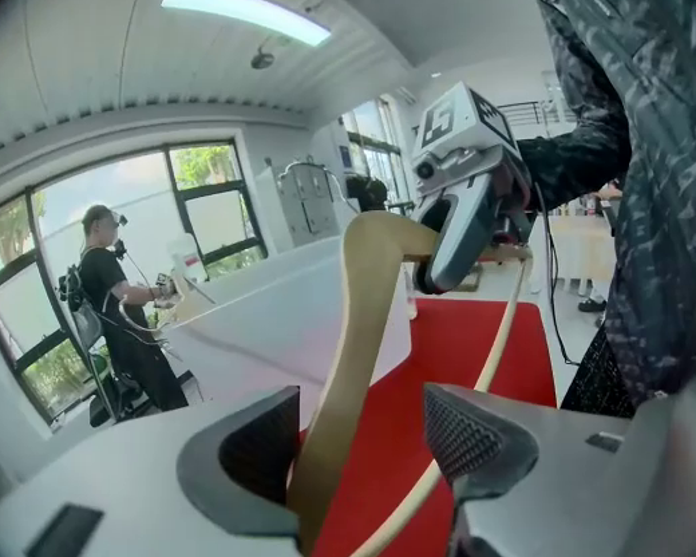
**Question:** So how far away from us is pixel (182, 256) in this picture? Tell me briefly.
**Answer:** Pixel (182, 256) sits 1.595 metres from the camera.

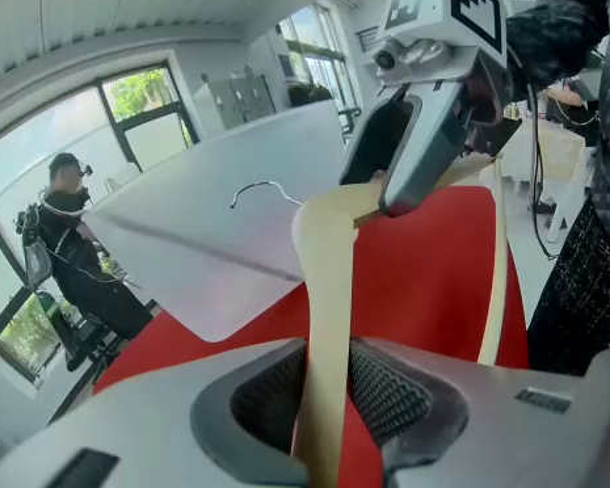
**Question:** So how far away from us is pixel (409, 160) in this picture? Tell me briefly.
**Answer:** Pixel (409, 160) sits 0.105 metres from the camera.

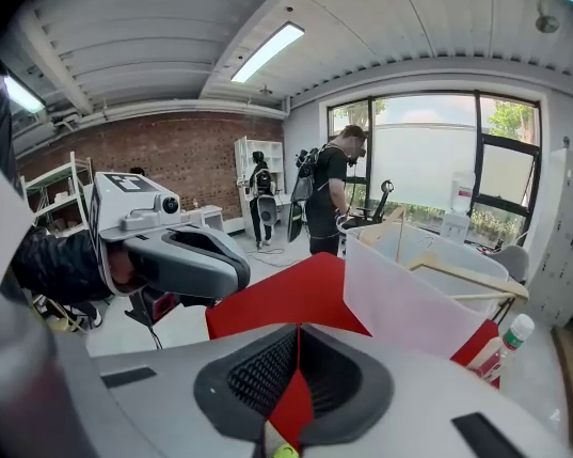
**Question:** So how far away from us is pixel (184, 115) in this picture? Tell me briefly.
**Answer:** Pixel (184, 115) sits 2.415 metres from the camera.

